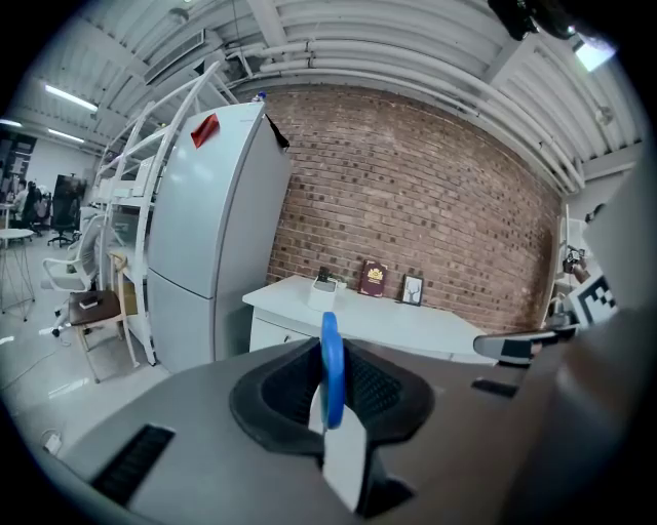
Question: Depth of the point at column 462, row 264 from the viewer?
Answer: Its depth is about 99.1 centimetres.

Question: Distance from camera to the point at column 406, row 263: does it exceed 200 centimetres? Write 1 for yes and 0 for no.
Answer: 0

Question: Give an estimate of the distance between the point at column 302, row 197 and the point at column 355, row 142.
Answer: Roughly 61.7 centimetres in a straight line.

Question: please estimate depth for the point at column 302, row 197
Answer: I'd estimate 108.3 centimetres.

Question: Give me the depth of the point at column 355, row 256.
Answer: The point at column 355, row 256 sits about 106.7 centimetres away.

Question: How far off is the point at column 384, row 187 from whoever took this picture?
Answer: Close to 102.1 centimetres.

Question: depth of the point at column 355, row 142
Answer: That's 102.1 centimetres.

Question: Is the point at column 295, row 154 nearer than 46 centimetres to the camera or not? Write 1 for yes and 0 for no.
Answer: 0

